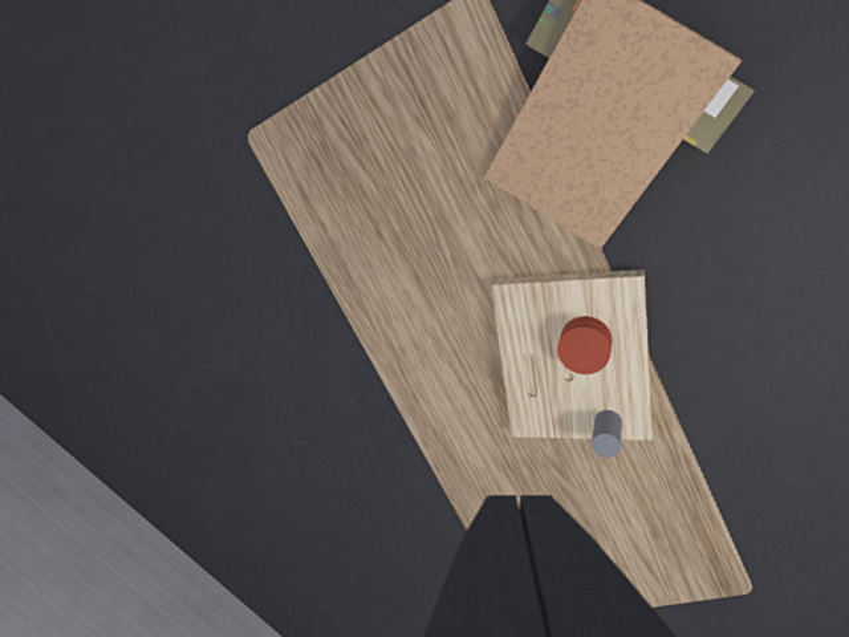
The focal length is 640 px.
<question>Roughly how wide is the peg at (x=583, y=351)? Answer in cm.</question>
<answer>about 3.7 centimeters</answer>
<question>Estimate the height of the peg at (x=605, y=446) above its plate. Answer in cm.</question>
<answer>about 3.4 centimeters</answer>
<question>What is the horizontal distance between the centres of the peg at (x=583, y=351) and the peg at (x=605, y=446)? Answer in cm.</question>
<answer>about 7.1 centimeters</answer>
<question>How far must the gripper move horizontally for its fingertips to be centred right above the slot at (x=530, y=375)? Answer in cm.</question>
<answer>about 16.2 centimeters</answer>
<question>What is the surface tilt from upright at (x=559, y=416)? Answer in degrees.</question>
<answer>about 90°</answer>
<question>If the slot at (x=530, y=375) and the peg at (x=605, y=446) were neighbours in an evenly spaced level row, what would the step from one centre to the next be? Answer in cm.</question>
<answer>about 7.0 centimeters</answer>
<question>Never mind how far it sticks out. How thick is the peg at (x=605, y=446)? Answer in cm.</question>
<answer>about 2.1 centimeters</answer>
